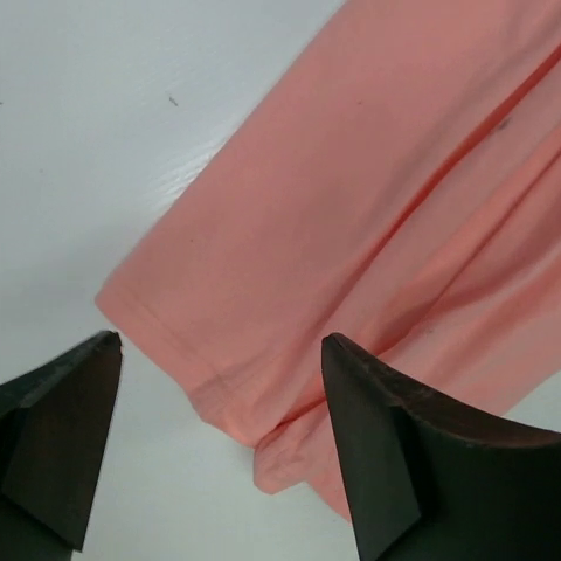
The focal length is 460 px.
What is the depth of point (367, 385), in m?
0.095
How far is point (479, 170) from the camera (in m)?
0.231
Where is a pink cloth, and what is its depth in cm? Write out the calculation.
Position in the image: (407, 201)
Endpoints: (285, 77), (550, 374)
Span in pixels = √((550 - 285)² + (374 - 77)²) = 398 px
Physical span ≈ 22.4 cm
Depth = focal length · physical span / span in pixels = 460 · 22.4 / 398 = 25.9 cm
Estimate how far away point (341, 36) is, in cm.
23.0
